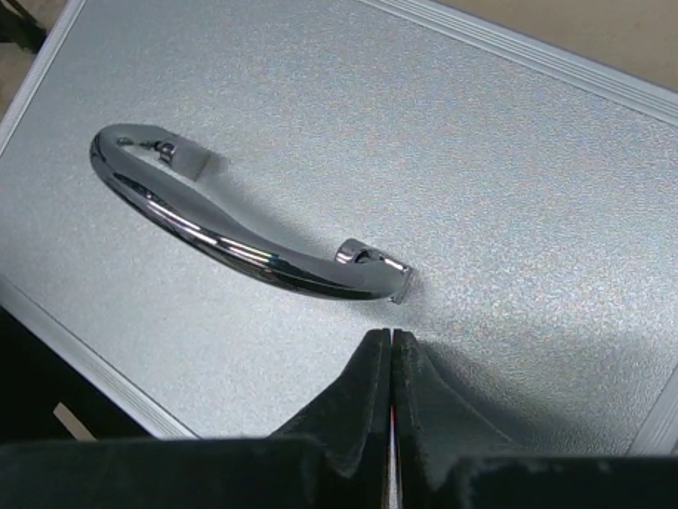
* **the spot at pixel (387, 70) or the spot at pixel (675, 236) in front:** The spot at pixel (675, 236).
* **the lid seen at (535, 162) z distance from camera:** 15.0 cm.
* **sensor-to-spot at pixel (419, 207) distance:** 16.0 cm.
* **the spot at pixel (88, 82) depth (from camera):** 21.2 cm.
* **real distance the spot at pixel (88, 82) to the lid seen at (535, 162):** 15.6 cm.
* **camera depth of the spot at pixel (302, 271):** 13.8 cm.
